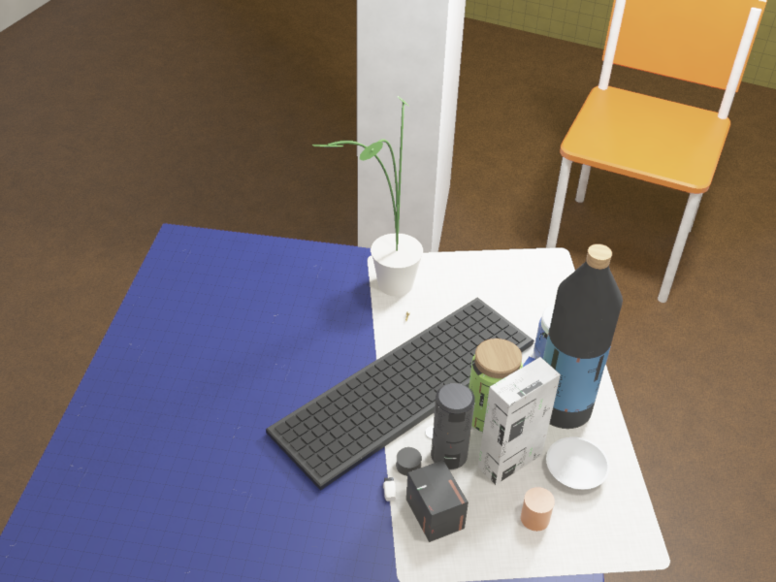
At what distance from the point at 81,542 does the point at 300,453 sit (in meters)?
0.311

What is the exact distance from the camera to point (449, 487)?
1.225 metres

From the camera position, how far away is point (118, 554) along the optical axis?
1.216 metres

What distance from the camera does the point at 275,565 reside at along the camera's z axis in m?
1.209

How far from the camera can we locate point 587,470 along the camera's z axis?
1322 mm

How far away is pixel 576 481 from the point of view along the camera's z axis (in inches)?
51.51

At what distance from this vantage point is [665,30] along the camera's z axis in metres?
2.791

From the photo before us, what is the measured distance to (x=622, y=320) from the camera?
2883mm

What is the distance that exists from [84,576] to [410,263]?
678 millimetres

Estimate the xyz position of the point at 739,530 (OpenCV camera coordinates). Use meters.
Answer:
(0.889, 0.605, 2.353)

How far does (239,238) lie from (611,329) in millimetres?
727

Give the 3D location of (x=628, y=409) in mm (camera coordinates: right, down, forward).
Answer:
(678, 336, 2627)

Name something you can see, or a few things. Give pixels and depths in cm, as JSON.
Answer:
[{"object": "box", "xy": [517, 420], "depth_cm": 122.4}, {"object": "plug", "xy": [389, 489], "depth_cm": 128.3}]

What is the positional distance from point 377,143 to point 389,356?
1.174ft

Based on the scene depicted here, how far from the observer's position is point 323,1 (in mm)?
4365

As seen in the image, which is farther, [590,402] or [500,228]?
[500,228]

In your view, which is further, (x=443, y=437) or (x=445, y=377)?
(x=445, y=377)
